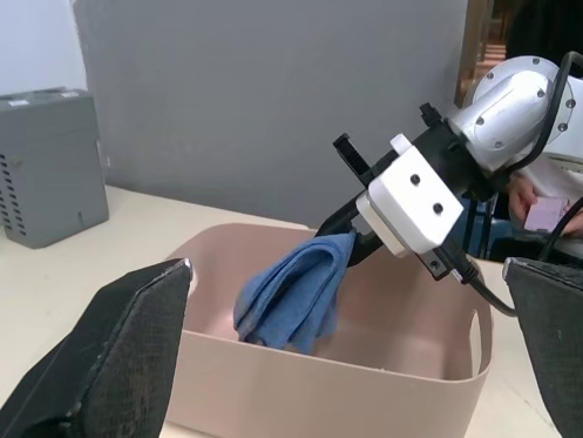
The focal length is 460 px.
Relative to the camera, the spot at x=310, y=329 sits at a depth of thirty-one centimetres.
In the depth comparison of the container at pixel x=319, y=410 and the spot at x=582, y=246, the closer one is the container at pixel x=319, y=410.
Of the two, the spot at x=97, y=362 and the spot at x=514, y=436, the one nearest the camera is the spot at x=97, y=362.
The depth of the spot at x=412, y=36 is fifty-six centimetres.
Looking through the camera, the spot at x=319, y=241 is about twenty-nine centimetres away.
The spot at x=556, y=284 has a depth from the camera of eight centimetres.
